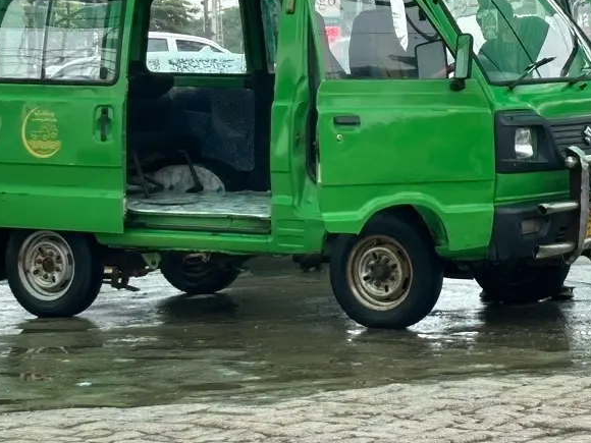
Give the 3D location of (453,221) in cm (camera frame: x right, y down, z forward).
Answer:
(90, 0, 911)

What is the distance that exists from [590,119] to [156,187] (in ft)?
10.4

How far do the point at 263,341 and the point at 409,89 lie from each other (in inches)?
66.0

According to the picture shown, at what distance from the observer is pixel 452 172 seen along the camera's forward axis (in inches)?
360

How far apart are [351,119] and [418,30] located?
67 cm

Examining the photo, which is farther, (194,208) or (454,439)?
(194,208)

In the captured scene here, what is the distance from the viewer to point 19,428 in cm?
678

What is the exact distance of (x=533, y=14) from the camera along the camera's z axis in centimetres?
974

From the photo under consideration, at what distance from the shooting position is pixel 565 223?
9270 millimetres

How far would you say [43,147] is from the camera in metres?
10.3

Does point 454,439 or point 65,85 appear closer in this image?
point 454,439

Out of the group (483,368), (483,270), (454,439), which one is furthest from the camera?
(483,270)

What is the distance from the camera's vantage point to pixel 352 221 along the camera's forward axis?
364 inches

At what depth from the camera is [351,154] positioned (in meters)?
9.20

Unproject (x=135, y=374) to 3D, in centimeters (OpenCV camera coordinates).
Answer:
(-82, 78, 828)

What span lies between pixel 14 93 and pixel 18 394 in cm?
312

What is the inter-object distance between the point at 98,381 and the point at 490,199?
8.19 feet

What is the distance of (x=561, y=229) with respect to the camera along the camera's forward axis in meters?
9.29

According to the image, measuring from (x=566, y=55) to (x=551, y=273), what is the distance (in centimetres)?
147

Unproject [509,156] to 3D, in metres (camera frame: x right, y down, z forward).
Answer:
(1.21, -0.37, 9.07)

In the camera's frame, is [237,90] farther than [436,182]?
Yes

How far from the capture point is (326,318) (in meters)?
10.1

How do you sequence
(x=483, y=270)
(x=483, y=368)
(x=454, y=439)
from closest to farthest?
(x=454, y=439) → (x=483, y=368) → (x=483, y=270)
